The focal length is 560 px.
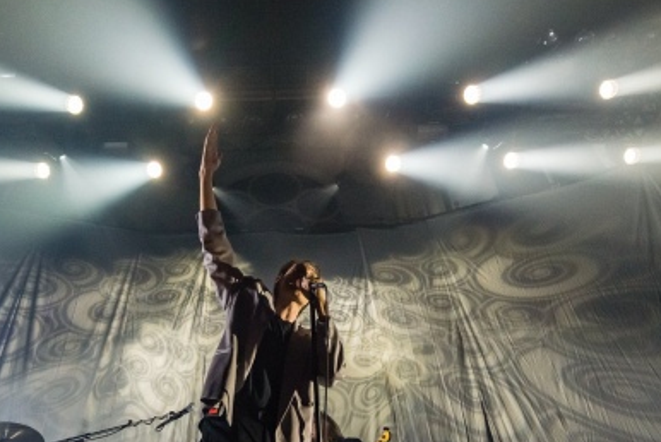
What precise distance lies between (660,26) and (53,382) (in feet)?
23.4

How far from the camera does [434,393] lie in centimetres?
443

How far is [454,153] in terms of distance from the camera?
274 inches

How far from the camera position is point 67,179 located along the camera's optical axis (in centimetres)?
647

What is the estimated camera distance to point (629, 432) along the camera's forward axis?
407 cm

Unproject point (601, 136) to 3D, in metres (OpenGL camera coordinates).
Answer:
(2.92, 0.86, -6.60)

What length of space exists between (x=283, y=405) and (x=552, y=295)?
3840mm

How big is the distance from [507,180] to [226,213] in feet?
11.0

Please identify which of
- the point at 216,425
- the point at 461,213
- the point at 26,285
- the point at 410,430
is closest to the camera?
the point at 216,425

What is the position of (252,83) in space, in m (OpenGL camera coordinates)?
(-0.89, 1.48, -6.42)

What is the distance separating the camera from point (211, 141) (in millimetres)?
2578

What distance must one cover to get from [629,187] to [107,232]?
17.5 feet

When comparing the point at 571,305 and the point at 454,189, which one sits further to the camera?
the point at 454,189

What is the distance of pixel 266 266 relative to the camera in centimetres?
571

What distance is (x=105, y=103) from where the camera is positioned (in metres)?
6.27

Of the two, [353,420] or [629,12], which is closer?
[353,420]

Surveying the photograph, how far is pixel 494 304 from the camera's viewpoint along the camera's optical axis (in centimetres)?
517

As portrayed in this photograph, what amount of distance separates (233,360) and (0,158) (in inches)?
222

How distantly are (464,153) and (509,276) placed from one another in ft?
6.61

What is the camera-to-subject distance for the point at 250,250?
589cm

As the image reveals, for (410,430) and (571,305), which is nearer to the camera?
(410,430)

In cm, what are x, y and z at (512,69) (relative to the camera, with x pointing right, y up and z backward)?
(200, 164, -680)

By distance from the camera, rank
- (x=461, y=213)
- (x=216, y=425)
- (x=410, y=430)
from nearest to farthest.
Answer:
(x=216, y=425)
(x=410, y=430)
(x=461, y=213)
